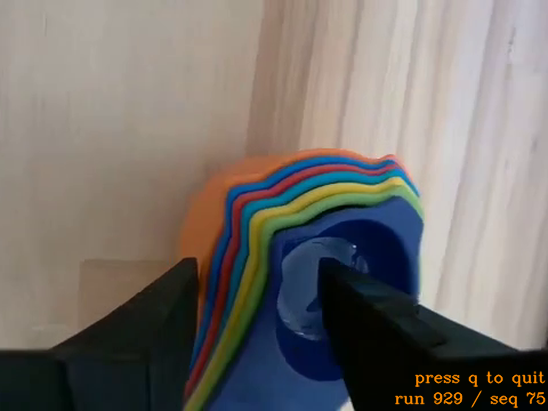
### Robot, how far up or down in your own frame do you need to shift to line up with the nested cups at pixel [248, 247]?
up by 1 centimeter

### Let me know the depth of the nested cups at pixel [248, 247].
10 centimeters

